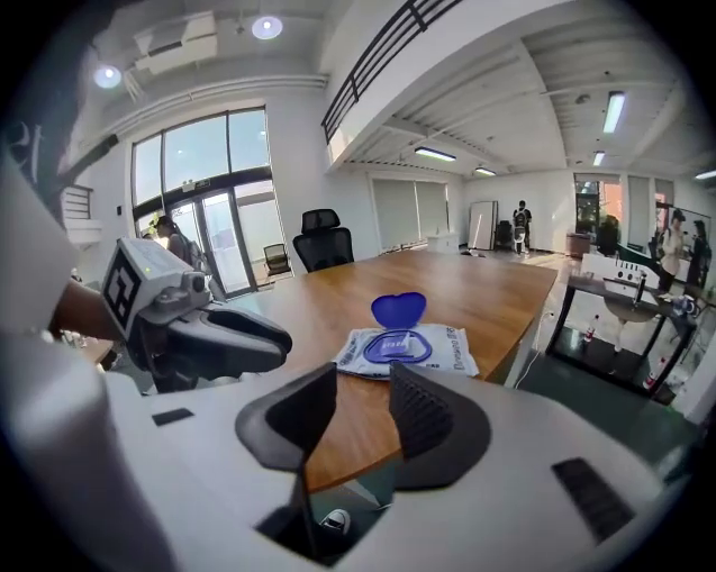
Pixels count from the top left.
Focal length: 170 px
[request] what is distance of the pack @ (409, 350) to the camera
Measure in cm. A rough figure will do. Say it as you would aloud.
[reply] Twenty-six centimetres
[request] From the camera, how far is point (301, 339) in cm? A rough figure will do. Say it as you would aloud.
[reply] Thirty-nine centimetres
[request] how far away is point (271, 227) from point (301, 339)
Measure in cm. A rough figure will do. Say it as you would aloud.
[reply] Three hundred ninety-eight centimetres
